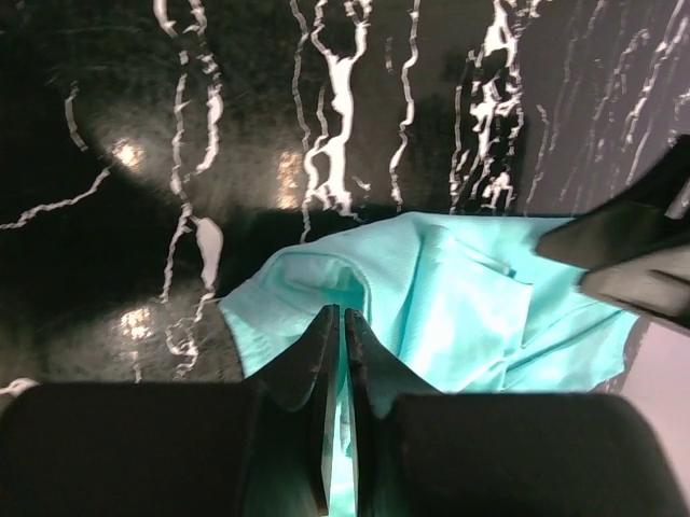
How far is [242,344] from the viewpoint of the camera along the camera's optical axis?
0.551ft

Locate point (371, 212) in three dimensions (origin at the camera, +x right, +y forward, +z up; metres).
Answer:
(0.011, 0.194, 0.023)

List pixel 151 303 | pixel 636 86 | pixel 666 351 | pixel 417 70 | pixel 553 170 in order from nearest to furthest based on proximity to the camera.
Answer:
pixel 151 303 → pixel 417 70 → pixel 553 170 → pixel 636 86 → pixel 666 351

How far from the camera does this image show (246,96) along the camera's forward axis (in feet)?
0.454

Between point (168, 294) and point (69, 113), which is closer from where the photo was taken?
point (69, 113)

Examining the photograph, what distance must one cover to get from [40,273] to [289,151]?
88 mm

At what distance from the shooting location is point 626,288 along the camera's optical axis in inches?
8.89

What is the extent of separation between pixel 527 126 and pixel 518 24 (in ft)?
0.195

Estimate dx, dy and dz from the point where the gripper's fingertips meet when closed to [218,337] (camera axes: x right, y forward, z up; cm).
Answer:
(-4.8, 1.5, -1.0)

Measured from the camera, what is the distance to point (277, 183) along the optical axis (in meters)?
0.157

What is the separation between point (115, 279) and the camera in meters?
0.132

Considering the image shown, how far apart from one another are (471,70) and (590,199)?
210 millimetres

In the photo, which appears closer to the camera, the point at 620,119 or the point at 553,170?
the point at 553,170

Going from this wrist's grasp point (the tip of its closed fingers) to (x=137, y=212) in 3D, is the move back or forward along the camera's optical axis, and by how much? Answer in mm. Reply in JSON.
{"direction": "back", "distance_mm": 20}

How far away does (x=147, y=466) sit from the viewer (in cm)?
3.0

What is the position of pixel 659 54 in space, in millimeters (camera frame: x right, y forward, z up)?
(253, 337, 168)

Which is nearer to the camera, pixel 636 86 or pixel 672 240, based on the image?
pixel 672 240

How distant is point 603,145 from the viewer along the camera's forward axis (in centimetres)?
33.0

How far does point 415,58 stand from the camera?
0.178m

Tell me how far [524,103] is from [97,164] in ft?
0.729

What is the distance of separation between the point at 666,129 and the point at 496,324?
31.7cm

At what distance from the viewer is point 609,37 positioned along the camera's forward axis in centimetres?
27.6

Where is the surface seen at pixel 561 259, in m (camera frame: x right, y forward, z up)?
(0.145, 0.282, 0.002)

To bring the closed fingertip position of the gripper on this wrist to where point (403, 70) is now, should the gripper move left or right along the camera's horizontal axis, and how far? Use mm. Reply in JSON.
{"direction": "right", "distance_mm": 26}

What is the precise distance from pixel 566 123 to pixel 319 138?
203mm

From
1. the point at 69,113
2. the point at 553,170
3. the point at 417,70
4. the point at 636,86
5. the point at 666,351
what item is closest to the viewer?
the point at 69,113

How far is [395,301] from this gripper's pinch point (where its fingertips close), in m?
0.037
